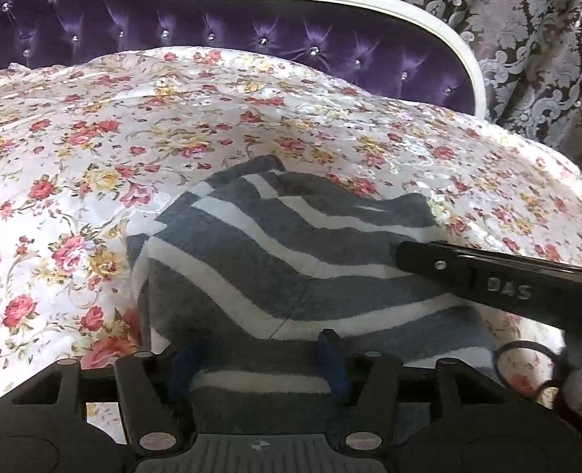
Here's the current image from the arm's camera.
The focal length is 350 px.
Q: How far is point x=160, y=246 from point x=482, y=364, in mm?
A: 178
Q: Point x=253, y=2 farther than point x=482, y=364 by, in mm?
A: 427
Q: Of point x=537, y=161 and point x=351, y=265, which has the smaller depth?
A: point x=351, y=265
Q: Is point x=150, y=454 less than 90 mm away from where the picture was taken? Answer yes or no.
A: Yes
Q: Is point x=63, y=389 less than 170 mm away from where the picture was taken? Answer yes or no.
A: Yes
